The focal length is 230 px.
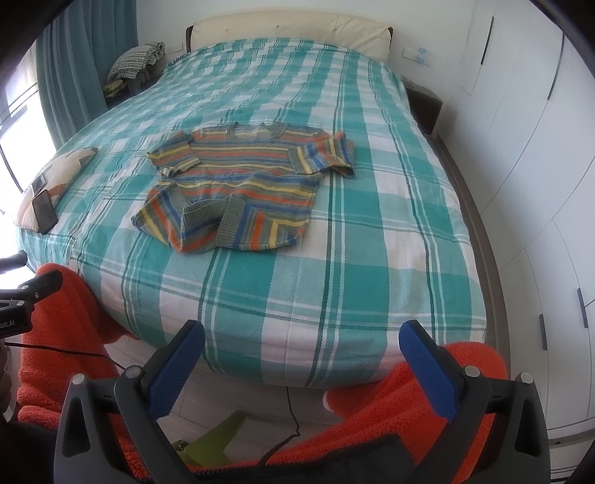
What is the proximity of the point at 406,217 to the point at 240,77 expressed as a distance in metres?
1.248

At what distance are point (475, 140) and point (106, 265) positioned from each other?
186.4 cm

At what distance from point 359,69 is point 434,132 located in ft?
2.937

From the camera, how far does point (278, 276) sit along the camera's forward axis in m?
0.327

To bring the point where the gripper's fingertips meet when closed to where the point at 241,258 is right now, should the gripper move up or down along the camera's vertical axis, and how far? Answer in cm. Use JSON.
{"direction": "up", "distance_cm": 3.1}

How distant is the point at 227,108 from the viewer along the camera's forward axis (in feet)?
2.185

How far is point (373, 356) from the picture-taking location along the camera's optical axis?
289 mm

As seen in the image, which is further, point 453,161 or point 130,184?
point 453,161

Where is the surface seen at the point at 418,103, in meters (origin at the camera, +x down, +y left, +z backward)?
(-1.103, -0.858, -1.228)

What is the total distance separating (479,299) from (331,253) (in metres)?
0.298

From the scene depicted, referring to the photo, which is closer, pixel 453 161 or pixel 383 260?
pixel 383 260

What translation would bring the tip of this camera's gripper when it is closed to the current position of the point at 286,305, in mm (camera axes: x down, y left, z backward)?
(33, 21, -180)

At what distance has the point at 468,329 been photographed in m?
0.294

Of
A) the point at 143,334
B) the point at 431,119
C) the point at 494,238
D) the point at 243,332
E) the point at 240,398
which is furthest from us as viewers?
the point at 431,119

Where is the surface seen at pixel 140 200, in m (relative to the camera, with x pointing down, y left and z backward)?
(-0.121, 0.351, -0.401)

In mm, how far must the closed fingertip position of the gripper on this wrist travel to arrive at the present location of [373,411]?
179

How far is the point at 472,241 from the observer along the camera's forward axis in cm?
99.4

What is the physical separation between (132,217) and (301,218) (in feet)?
1.093

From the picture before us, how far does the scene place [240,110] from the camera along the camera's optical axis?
614 millimetres

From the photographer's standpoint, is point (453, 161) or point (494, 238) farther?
point (453, 161)

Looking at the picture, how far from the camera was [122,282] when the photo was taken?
0.316 m

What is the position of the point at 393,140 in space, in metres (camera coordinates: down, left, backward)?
(-0.320, -0.259, -0.544)

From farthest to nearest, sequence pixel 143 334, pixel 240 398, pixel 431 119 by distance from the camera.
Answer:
1. pixel 431 119
2. pixel 240 398
3. pixel 143 334

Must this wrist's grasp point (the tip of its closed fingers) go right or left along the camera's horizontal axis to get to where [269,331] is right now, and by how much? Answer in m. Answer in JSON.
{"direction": "left", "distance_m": 0.043}

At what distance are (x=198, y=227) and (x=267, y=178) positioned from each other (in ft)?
0.575

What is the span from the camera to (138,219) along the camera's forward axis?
0.354 m

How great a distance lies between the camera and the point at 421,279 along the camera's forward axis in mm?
331
